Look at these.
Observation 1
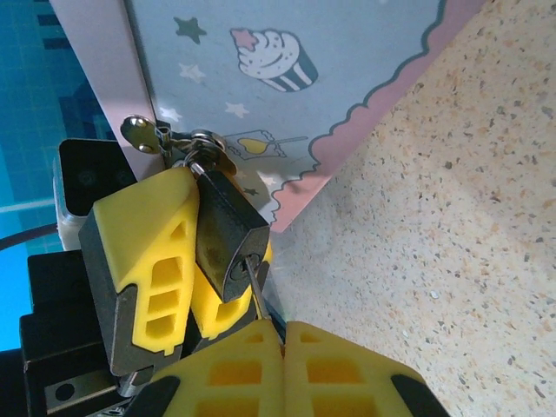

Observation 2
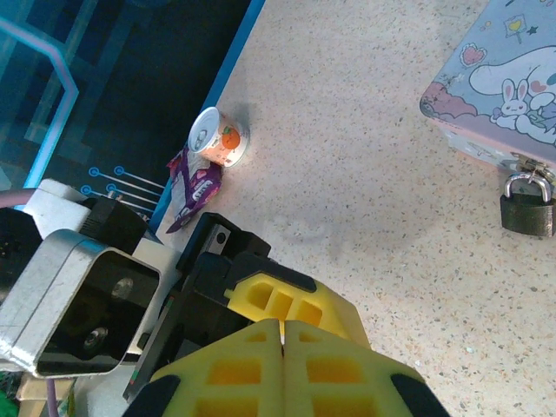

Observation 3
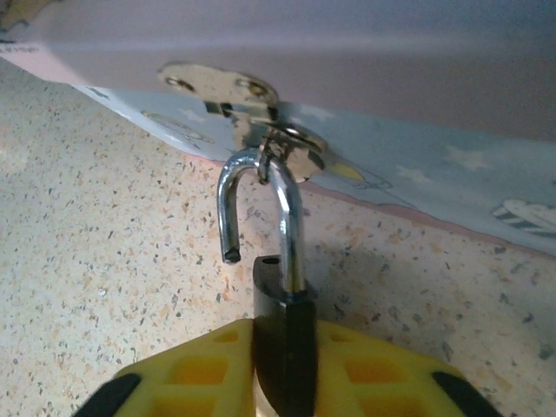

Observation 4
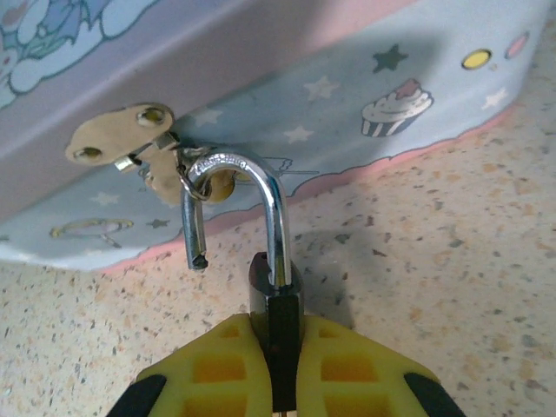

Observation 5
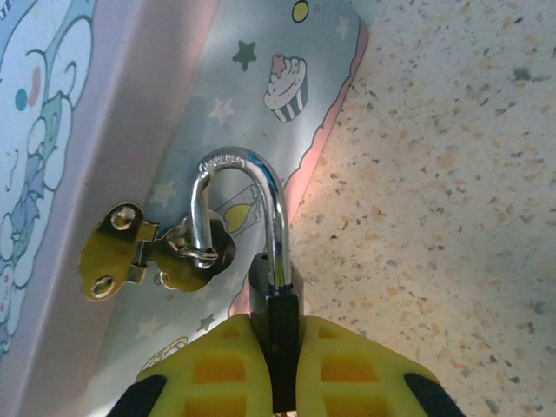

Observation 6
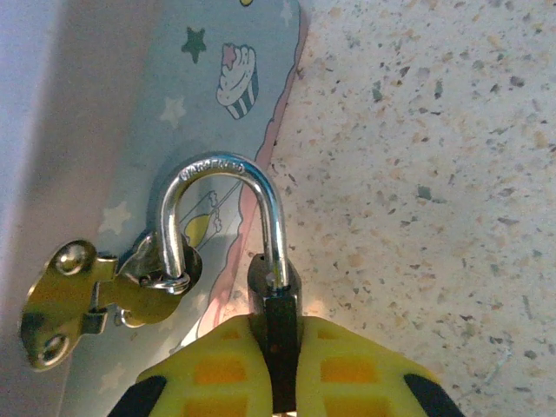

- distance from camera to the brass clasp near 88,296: 5.9 cm.
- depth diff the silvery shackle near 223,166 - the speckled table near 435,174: -2.2 cm.
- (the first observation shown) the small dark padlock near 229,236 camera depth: 9.7 cm.
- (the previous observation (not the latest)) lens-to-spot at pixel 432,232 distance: 9.5 cm.
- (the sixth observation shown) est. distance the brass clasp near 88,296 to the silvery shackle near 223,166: 3.5 cm.
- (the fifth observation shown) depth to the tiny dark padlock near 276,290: 7.4 cm.
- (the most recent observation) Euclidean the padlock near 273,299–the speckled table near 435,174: 5.6 cm.
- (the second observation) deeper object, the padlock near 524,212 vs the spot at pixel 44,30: The spot at pixel 44,30.
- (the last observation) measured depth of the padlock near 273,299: 7.3 cm.
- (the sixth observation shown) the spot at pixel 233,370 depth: 6.7 cm.
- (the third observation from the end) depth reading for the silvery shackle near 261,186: 7.4 cm.
